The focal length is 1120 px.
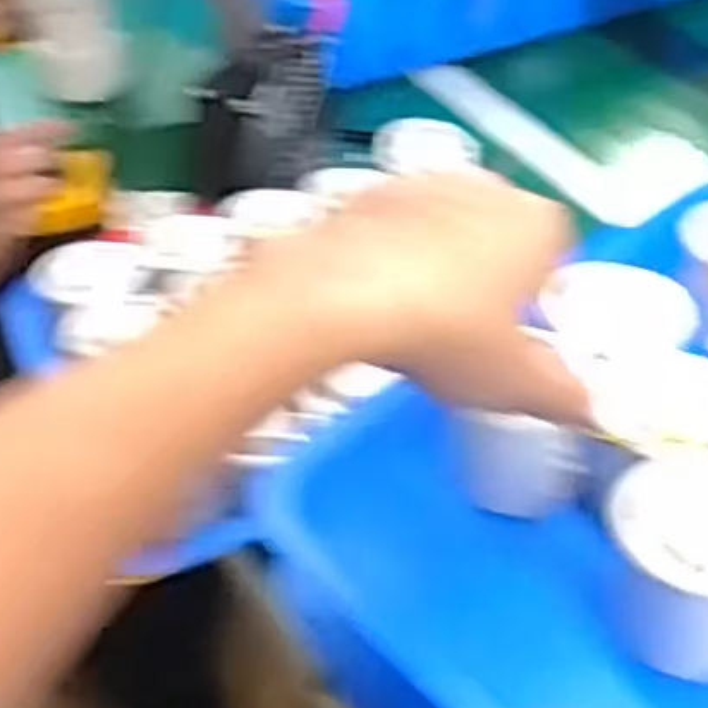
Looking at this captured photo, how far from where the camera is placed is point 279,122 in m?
0.79

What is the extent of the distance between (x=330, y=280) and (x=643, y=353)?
0.20 meters

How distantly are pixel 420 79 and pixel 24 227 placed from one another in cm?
35.3

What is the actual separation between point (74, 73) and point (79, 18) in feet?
0.14

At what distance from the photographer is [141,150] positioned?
802 mm

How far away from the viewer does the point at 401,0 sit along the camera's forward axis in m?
0.96

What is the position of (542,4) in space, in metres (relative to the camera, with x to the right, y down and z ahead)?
(0.170, -0.319, 0.984)

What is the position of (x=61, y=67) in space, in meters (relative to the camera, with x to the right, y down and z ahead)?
(-0.215, -0.213, 0.846)

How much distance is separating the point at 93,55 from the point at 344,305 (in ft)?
2.01

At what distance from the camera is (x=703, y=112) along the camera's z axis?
1.00 meters

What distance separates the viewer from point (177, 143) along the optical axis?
79.5 centimetres

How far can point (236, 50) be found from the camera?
2.793 ft

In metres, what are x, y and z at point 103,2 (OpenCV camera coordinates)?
(-0.183, -0.260, 0.832)

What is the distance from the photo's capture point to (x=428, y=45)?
3.164 ft

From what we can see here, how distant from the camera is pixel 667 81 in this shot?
102.5 cm

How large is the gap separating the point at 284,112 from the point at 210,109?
0.05m

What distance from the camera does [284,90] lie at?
77.9 cm
